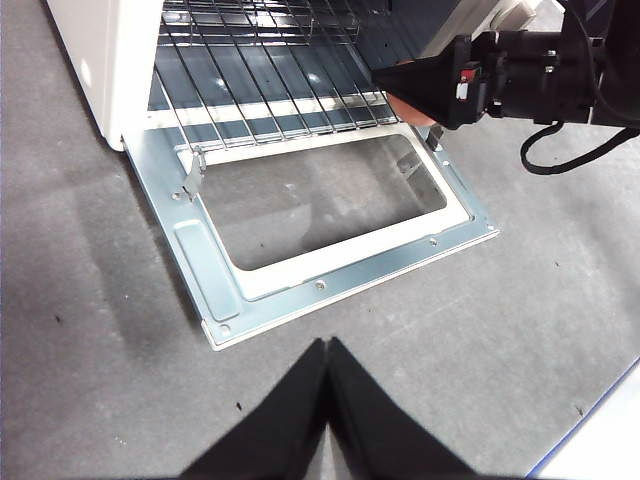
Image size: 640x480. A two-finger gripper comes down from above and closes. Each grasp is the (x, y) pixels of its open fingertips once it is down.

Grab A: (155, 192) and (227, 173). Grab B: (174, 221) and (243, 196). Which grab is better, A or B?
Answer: A

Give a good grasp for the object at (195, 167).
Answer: [[174, 189], [212, 175]]

